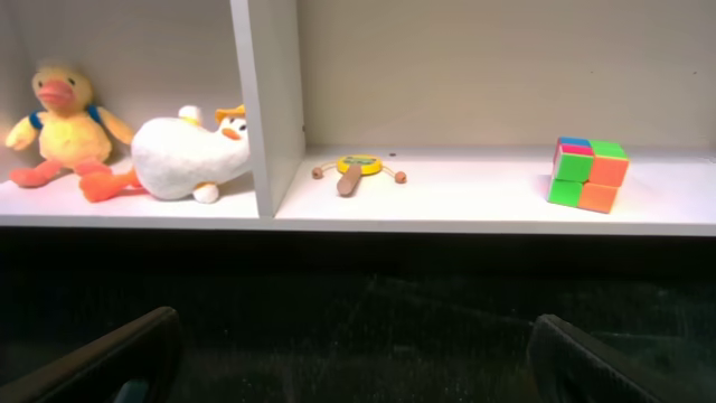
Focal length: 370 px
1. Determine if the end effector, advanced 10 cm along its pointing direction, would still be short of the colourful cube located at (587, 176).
yes
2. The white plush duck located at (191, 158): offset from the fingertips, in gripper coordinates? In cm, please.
15.7 cm to the left, 4.8 cm down, 24.2 cm forward
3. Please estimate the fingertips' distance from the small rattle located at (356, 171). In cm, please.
29.5 cm
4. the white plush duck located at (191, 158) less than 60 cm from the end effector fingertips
yes
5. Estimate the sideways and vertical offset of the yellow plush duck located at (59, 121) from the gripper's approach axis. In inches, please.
12.3 in to the left, 1.1 in down
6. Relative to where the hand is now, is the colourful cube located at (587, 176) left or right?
right
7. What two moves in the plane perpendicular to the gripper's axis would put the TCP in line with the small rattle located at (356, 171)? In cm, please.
0.5 cm to the left, 7.9 cm down
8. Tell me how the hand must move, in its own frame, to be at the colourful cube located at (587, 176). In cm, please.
19.6 cm to the right, 5.3 cm down, 21.9 cm forward
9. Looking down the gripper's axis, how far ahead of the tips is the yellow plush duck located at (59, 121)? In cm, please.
29.4 cm
